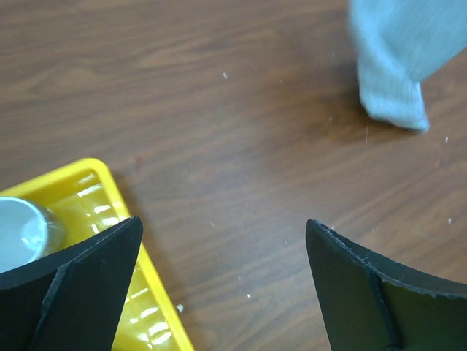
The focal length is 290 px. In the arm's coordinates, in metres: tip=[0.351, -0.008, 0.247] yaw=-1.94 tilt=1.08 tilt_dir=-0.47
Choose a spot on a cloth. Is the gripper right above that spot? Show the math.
Cloth: pixel (406, 38)
Going straight down, the gripper lands at: (196, 235)
Offset right in the picture ≈ 0.224 m
Offset up in the picture ≈ 0.220 m
Picture right, in the arm's axes = (cos(yaw), sin(yaw)) = (cos(-1.94), sin(-1.94)) = (-0.361, -0.933)
Picture up, in the arm's axes = (-sin(yaw), cos(yaw)) = (0.933, -0.361)
Move = offset right × picture right + offset up × picture up = 0.224 × (-0.361, -0.933) + 0.220 × (0.933, -0.361) = (0.124, -0.288) m
Target = tip + move = (0.351, -0.008) + (0.124, -0.288) = (0.475, -0.296) m
Distance to move = √(0.124² + (-0.288)²) = 0.314 m
Lined up (within 0.02 m)? 0.314 ≥ 0.02, so no
